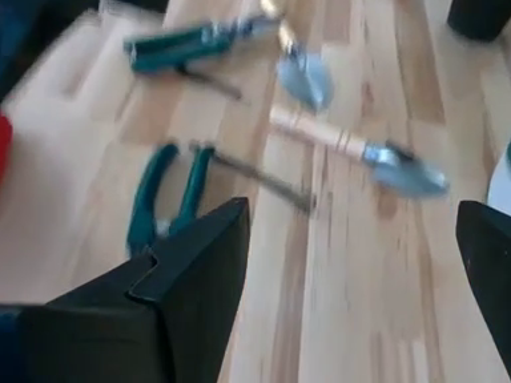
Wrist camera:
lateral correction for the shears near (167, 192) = Left.
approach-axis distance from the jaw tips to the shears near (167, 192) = 21.9 cm.
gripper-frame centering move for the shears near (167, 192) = Left by 13.1 cm and down by 9.6 cm.
